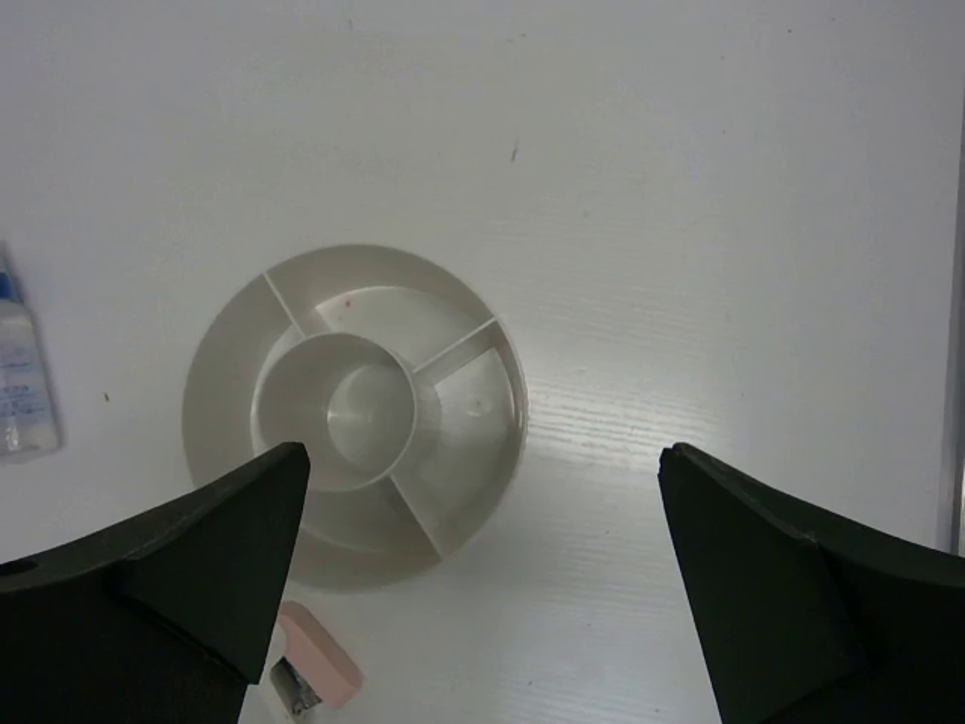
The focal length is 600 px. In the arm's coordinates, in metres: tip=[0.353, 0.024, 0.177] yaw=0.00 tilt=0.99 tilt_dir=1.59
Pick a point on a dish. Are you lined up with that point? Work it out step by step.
Dish: at (377, 309)
Spot straight below the gripper: (494, 453)
Gap right in the image ≈ -0.061 m
Gap up in the image ≈ 0.075 m
Image right, in the arm's axes = (cos(yaw), sin(yaw)) = (cos(0.00), sin(0.00)) = (1.000, 0.000)
Image up, in the arm's axes = (-sin(yaw), cos(yaw)) = (0.000, 1.000)
Move = gap right * image right + gap up * image up = -0.061 * (1.000, 0.000) + 0.075 * (0.000, 1.000) = (-0.061, 0.075) m
New position = tip + move = (0.353, 0.024) + (-0.061, 0.075) = (0.292, 0.099) m
Length of the move = sqrt((-0.061)^2 + 0.075^2) = 0.097 m
Lined up (within 0.02 m)? 0.097 >= 0.02, so no
